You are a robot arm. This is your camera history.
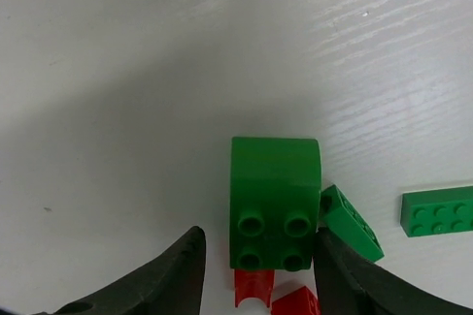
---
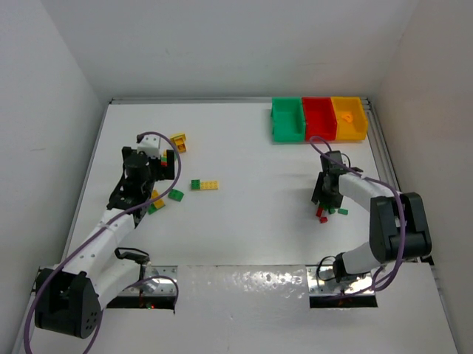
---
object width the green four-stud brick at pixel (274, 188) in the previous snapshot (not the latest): 3 cm
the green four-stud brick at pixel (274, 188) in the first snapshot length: 5 cm
